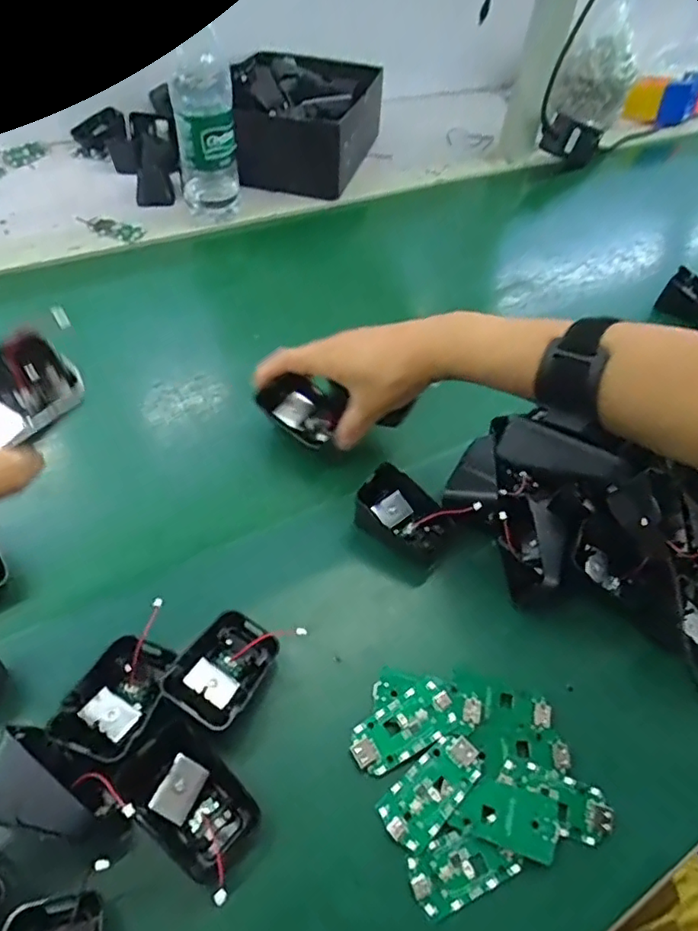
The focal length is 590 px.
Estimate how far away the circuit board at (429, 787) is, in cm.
32.8
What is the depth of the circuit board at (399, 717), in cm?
34.7
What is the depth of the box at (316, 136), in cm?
79.5
